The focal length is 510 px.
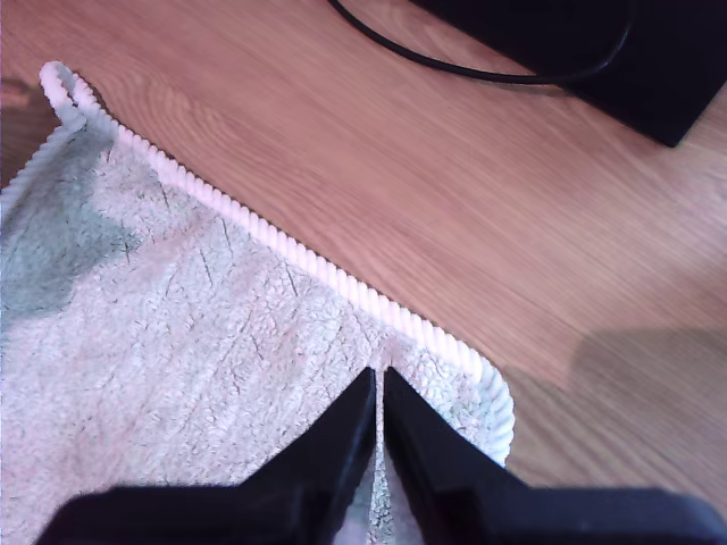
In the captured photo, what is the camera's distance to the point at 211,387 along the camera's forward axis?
0.232 meters

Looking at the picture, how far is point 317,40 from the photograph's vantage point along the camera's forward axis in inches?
11.11

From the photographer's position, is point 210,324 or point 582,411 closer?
point 582,411

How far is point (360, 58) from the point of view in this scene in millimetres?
275

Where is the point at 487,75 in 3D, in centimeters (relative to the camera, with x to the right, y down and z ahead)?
(5.8, -10.0, 25.7)

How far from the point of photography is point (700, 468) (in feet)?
0.659

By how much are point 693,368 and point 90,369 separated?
26.4 cm

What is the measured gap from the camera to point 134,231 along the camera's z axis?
0.260 metres

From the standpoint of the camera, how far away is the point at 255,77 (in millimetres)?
280

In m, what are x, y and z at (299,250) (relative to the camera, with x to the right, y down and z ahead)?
(-0.035, -0.012, 0.247)

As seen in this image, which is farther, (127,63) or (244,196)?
(127,63)

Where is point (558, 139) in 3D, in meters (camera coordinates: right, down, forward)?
(0.090, -0.066, 0.248)

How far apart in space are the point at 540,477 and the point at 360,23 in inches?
9.45

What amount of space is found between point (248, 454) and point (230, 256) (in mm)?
93

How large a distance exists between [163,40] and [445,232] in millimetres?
199

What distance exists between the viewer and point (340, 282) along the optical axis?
24.0 cm

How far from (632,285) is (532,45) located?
127mm

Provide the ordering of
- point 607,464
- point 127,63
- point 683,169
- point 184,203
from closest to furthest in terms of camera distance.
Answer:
1. point 607,464
2. point 683,169
3. point 184,203
4. point 127,63

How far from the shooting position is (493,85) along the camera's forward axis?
26.1 centimetres

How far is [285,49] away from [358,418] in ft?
0.793

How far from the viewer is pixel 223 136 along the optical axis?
272mm

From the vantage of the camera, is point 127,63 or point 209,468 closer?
point 209,468

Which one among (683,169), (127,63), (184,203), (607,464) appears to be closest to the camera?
(607,464)
